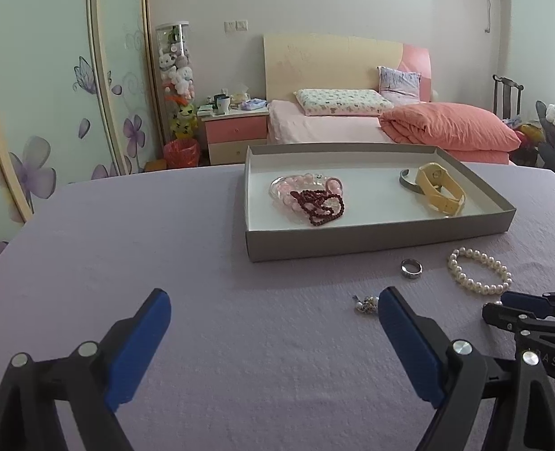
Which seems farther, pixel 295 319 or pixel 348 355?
pixel 295 319

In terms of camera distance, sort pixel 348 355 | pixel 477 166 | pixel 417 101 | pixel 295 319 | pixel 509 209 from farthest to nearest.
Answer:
pixel 417 101, pixel 477 166, pixel 509 209, pixel 295 319, pixel 348 355

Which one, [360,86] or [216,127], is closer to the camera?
[216,127]

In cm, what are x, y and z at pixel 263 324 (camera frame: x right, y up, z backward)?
(-1.0, -7.4, -19.7)

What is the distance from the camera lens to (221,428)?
13.1cm

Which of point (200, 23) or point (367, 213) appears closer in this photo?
point (367, 213)

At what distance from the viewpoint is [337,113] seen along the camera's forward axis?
167.9cm

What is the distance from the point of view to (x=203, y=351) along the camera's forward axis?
0.18m

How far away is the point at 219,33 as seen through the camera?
5.549ft

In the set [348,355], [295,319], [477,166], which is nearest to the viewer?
[348,355]

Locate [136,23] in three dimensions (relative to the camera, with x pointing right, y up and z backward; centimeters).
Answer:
(-99.2, 141.8, -136.2)

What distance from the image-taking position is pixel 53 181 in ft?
2.55

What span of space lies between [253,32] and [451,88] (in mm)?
1959

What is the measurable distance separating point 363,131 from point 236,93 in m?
1.08

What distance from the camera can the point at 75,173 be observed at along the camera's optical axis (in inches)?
36.61

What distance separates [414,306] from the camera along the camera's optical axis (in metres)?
0.20

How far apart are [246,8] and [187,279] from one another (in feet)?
7.12

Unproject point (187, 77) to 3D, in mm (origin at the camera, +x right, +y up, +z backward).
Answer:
(-653, 1071, -1723)

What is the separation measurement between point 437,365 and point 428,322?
0.065ft

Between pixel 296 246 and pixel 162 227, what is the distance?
16.0 centimetres

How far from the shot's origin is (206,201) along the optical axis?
1.105 ft

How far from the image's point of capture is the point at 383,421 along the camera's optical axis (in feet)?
0.42

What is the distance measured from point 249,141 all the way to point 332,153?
1.59 meters
